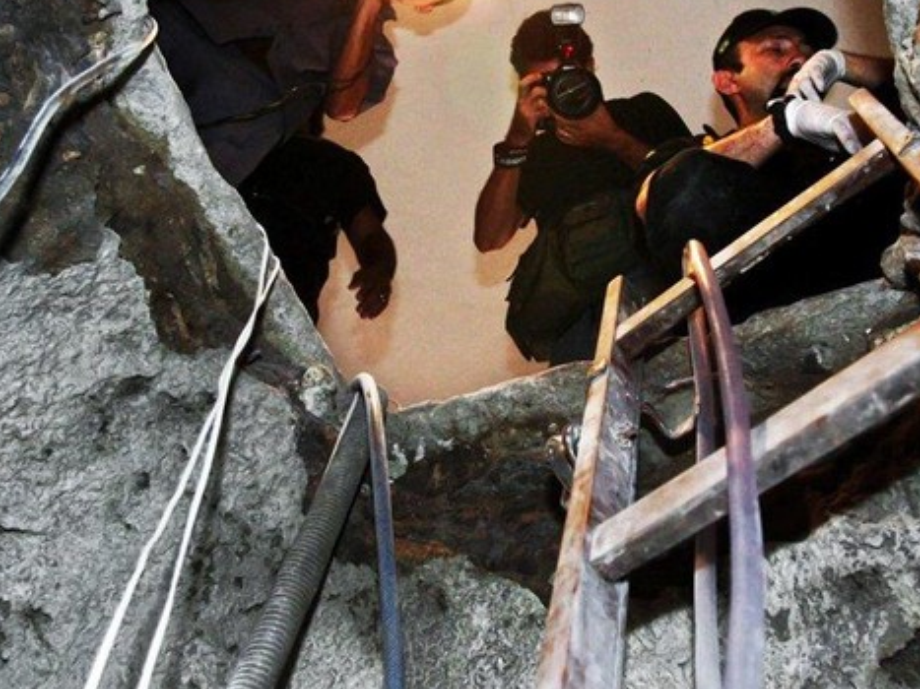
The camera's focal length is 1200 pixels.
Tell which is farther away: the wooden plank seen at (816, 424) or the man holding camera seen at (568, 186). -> man holding camera
